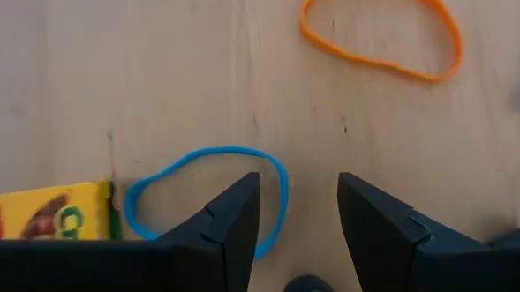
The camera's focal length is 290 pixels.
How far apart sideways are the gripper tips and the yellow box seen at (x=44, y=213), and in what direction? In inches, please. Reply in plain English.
Probably 4.0 inches left.
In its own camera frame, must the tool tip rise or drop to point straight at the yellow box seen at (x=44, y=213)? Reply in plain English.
Head down to aim at the yellow box seen at (x=44, y=213).
